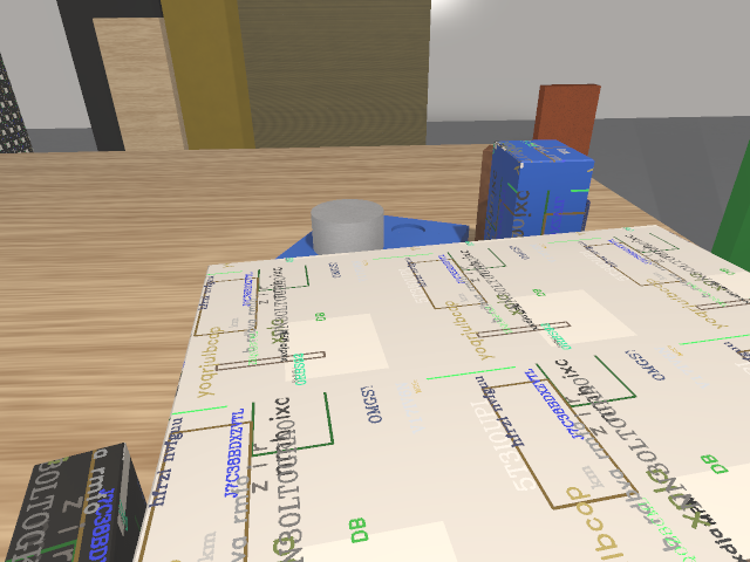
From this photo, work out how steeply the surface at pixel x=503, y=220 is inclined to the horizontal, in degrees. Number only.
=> 90
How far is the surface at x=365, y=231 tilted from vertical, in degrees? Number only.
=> 0
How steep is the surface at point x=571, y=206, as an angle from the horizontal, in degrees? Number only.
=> 90
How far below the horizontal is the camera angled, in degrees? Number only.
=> 28
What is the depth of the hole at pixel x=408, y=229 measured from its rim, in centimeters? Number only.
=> 0.3
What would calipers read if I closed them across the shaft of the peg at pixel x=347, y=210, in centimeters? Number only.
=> 5.1
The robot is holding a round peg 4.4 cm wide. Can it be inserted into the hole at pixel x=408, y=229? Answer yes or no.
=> no
